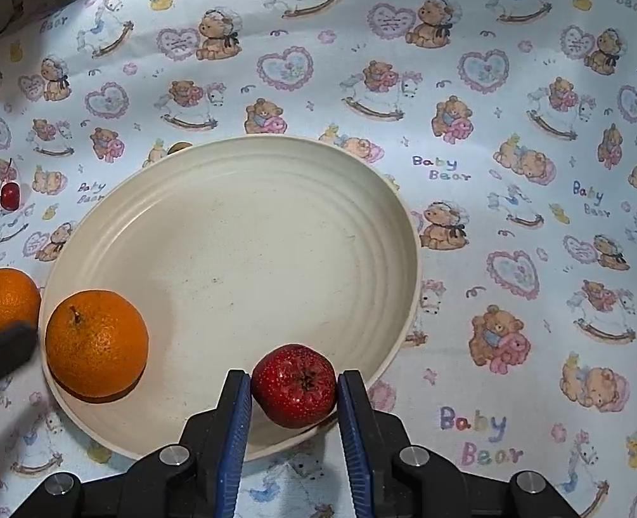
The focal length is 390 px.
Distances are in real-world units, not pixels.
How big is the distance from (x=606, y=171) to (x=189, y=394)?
0.32 metres

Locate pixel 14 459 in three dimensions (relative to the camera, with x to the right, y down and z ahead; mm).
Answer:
(-161, 105, 139)

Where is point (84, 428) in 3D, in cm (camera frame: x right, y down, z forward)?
(-9.1, 6.6, 12.2)

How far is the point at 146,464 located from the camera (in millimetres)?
68

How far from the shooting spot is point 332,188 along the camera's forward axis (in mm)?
212

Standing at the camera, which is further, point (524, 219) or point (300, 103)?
point (300, 103)

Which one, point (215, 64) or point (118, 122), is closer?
point (215, 64)

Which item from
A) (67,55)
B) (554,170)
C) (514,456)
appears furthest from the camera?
(554,170)

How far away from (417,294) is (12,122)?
33.7 centimetres

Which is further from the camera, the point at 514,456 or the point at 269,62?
the point at 269,62

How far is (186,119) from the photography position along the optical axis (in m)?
0.26

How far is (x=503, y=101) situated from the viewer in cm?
23.1

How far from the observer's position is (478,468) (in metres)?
0.13

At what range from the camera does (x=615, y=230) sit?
0.23m

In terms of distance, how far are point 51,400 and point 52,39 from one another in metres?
0.24

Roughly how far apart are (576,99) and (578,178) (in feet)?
0.19

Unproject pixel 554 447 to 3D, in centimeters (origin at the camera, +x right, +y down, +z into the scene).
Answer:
(10.3, 7.8, 13.0)

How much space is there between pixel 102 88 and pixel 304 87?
0.14m

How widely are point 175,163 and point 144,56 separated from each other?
7.9cm

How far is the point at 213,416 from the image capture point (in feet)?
0.30

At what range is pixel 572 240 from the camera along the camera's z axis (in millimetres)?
219

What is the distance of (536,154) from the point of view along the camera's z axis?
0.24 metres

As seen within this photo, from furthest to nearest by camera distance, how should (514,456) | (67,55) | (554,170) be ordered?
(554,170) > (67,55) > (514,456)
